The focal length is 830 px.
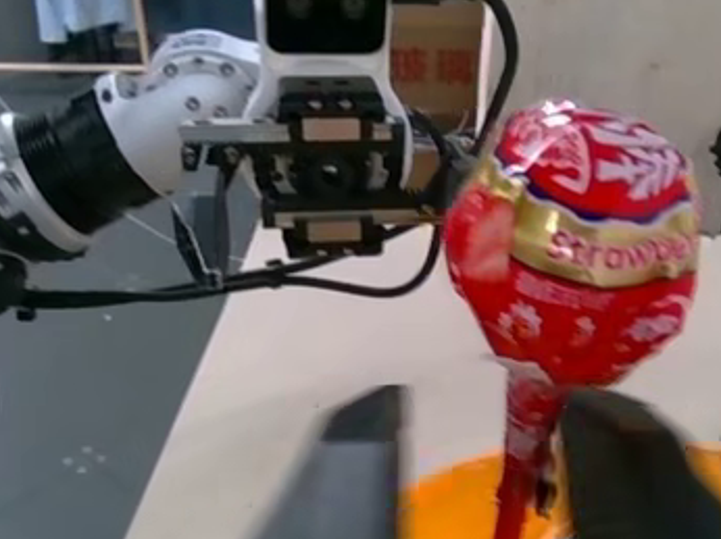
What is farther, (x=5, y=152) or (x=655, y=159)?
(x=5, y=152)

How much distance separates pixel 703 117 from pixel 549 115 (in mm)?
964

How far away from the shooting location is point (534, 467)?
0.099 metres

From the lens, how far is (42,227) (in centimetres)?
37.4

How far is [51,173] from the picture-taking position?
0.367 m

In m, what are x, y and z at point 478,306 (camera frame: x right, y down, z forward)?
(0.013, 0.004, 0.090)

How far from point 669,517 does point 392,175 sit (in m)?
0.246

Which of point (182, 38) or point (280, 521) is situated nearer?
point (280, 521)

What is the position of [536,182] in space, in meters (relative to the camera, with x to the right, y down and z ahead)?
(0.018, -0.009, 0.085)

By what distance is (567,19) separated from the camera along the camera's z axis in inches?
36.40

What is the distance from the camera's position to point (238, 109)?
35.8 centimetres

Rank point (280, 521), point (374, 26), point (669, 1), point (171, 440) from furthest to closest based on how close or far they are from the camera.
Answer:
point (669, 1) → point (171, 440) → point (374, 26) → point (280, 521)

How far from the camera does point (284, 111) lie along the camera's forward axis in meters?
0.293

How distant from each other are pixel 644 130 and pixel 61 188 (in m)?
0.323

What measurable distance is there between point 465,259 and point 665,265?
21 mm

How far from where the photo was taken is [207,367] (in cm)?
50.7

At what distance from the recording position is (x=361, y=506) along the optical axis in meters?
0.080

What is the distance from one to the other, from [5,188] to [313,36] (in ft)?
0.521

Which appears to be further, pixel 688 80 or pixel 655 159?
pixel 688 80

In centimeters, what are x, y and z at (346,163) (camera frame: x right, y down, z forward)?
(-0.4, -3.8, 30.3)

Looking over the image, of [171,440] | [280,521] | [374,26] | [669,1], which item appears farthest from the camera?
[669,1]

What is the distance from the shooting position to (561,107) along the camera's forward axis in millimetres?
91
